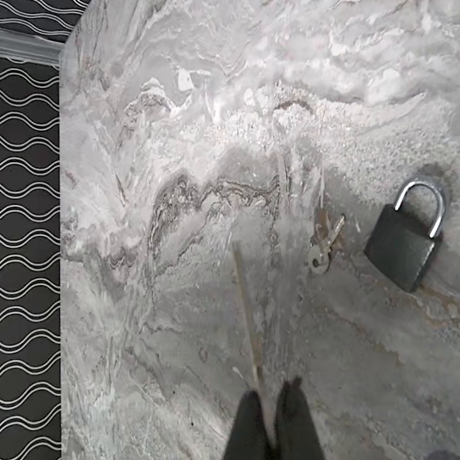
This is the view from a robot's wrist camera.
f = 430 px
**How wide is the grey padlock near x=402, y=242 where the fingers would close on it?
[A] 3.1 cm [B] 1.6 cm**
[A] 3.1 cm

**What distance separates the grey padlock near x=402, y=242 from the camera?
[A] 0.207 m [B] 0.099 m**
[A] 0.207 m

